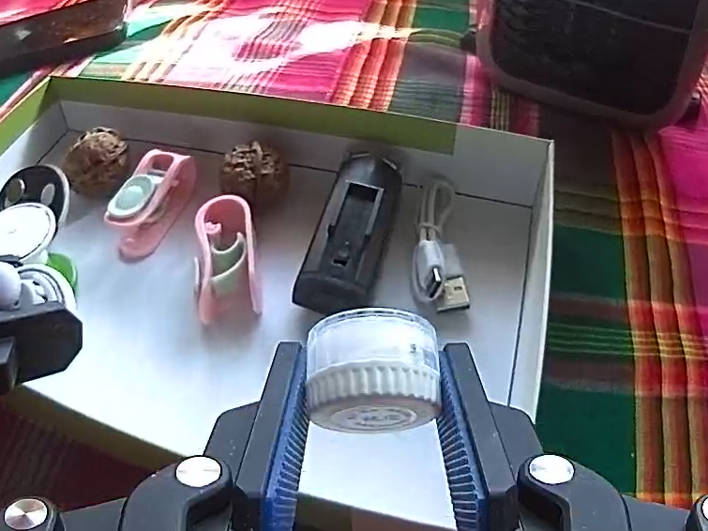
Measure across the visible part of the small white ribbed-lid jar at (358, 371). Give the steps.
True size ~ 2.6 cm
Opposite edges: (305, 371), (440, 371)
Size in pixels = 440 - 305 = 135 px
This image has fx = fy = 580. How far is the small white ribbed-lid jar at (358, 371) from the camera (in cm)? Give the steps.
Distance = focal length * true size / size in pixels = 580 * 2.6 / 135 = 11.2 cm
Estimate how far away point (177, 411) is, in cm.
17.0
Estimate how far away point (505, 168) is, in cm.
22.0
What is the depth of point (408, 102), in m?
0.287
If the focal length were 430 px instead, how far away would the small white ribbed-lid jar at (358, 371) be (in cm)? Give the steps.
Distance = focal length * true size / size in pixels = 430 * 2.6 / 135 = 8.3 cm
